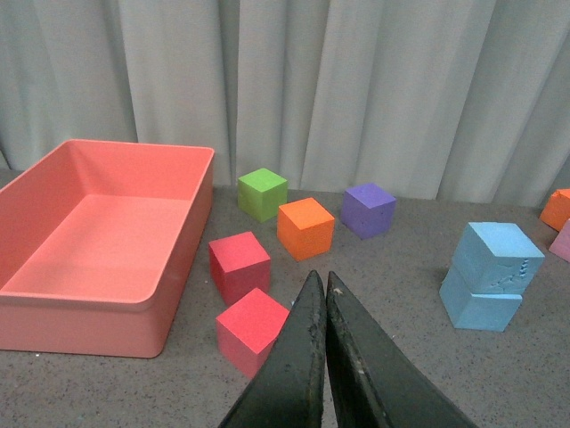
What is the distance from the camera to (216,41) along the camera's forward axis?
1.803 ft

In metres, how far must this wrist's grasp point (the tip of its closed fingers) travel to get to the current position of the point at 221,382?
0.305

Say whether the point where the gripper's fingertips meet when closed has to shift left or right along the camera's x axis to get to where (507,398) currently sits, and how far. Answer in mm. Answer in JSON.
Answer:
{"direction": "right", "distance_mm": 222}

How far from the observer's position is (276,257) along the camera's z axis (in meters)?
0.526

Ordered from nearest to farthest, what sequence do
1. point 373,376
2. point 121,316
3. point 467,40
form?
point 373,376 < point 121,316 < point 467,40

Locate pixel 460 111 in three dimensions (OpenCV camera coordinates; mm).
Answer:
(297, -181, 594)

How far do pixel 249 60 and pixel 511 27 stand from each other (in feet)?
1.306

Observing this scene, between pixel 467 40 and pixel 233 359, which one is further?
pixel 467 40

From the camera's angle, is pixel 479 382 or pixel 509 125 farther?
pixel 509 125

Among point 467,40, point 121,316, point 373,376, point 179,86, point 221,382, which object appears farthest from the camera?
point 179,86

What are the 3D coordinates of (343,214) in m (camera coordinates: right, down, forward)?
(0.099, -0.008, 0.600)

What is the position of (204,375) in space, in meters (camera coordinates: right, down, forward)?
(-0.082, 0.161, 0.364)

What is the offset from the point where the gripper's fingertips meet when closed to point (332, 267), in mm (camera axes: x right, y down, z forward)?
(61, 47, 413)

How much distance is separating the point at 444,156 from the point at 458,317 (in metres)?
0.329

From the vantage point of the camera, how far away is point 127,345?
357 millimetres

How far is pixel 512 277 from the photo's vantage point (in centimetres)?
38.7

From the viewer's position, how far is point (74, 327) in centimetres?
33.9

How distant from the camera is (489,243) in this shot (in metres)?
0.381

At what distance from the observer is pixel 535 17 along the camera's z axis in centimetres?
51.5

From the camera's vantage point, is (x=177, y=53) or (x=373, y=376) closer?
(x=373, y=376)

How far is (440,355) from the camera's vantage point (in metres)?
0.403

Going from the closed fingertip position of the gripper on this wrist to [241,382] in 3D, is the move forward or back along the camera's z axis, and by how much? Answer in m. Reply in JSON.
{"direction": "forward", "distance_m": 0.258}

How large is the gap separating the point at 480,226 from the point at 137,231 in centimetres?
47.8

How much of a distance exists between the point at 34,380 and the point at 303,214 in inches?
14.22

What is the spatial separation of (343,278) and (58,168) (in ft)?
1.516

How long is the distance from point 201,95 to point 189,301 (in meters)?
0.344

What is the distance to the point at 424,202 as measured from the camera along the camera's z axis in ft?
2.248
